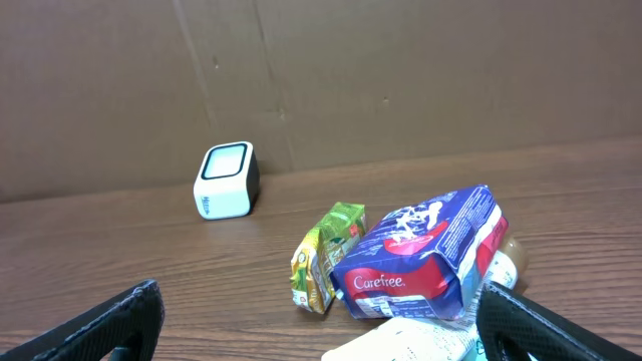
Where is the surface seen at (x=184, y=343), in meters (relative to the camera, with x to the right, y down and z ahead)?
(-0.132, 0.162, 0.319)

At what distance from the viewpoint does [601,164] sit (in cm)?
46.9

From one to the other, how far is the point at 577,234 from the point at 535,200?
7.6 centimetres

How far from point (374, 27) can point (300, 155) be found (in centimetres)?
26.4

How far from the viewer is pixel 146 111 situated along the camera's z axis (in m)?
0.66

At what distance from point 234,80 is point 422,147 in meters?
0.37

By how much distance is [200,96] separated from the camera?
0.62 m

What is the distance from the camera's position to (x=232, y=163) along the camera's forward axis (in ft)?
1.78

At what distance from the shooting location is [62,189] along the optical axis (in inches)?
30.93

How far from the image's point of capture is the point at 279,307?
33.9cm

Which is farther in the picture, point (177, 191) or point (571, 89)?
point (177, 191)

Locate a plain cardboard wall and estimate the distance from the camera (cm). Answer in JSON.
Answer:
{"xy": [402, 69], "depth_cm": 54.1}

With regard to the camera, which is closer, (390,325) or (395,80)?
(390,325)

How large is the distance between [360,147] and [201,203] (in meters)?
0.30

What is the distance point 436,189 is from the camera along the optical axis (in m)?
0.49

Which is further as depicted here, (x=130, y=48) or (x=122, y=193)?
(x=122, y=193)

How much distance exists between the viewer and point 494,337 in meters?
0.09

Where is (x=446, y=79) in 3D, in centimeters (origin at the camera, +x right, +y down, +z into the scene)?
(21.3, -16.5, 53.7)
